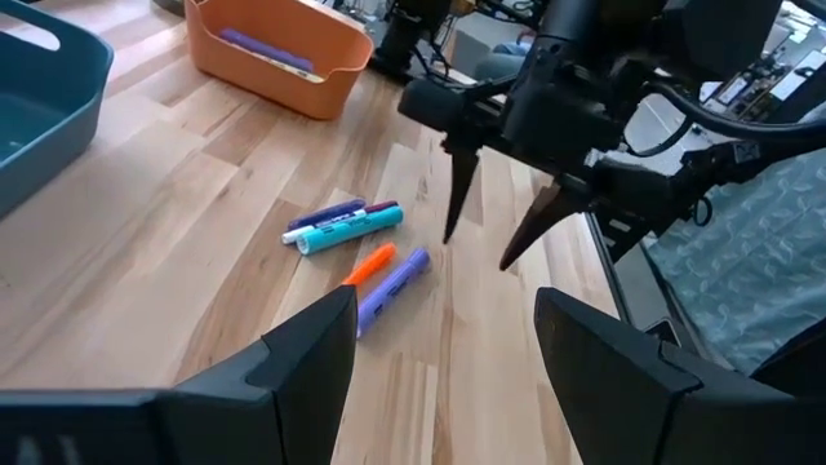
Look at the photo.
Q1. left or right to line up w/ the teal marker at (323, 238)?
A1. I'm going with left.

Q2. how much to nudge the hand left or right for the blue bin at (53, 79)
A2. I'd say 299 mm left.

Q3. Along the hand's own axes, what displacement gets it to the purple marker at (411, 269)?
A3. You'd move 15 mm left, 102 mm down and 251 mm forward.

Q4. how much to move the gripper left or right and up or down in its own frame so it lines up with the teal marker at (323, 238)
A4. The sideways and vertical offset from the gripper's axis to the teal marker at (323, 238) is 90 mm left and 69 mm down.

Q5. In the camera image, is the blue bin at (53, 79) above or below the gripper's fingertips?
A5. The blue bin at (53, 79) appears above the gripper's fingertips in the camera image.

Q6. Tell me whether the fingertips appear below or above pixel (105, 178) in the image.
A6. In the image, the fingertips are below pixel (105, 178).

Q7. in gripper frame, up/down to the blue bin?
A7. The blue bin is 60 mm up.

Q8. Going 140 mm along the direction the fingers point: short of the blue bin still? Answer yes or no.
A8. Yes.

